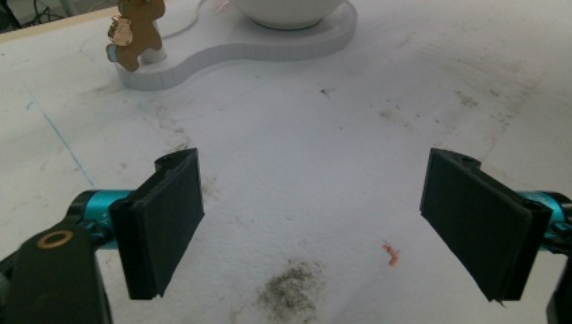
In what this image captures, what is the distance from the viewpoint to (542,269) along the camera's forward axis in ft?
0.478

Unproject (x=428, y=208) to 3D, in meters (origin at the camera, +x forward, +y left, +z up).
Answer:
(0.104, -0.051, -0.017)

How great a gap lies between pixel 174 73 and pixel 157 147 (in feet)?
0.243

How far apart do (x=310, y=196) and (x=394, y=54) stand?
0.642ft

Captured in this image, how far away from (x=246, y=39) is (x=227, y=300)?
0.219 meters

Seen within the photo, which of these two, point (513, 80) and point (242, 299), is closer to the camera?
point (242, 299)

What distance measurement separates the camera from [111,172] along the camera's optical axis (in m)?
0.176

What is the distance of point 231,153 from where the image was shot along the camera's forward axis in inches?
7.49

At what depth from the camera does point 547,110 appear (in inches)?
9.29

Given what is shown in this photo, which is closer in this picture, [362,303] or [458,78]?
[362,303]

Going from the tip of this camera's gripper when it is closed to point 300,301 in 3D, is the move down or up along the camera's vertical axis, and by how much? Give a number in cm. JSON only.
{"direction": "down", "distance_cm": 5.5}

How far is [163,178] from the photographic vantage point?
3.17 inches

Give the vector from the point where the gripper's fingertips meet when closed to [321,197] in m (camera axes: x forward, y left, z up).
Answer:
(0.056, -0.011, -0.013)

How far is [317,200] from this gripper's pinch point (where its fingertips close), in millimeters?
57

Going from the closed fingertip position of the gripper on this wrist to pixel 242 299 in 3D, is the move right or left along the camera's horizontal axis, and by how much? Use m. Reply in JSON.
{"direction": "left", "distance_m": 0.029}

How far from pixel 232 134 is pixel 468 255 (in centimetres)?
15.6

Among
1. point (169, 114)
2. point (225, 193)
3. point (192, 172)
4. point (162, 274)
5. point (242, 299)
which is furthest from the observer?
point (169, 114)

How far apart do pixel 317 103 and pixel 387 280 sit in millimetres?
139

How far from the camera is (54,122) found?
204 millimetres

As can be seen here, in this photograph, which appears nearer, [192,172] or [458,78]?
[192,172]

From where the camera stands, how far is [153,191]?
73 mm

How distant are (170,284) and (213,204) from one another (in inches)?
1.80

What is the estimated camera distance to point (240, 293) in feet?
0.435

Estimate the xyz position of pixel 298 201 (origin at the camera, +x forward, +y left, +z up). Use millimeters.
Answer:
(167, -7, -23)

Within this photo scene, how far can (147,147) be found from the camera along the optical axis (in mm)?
191

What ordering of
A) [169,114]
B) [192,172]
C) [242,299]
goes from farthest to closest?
1. [169,114]
2. [242,299]
3. [192,172]

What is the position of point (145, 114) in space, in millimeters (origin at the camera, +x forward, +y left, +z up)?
(213, 103, 35)
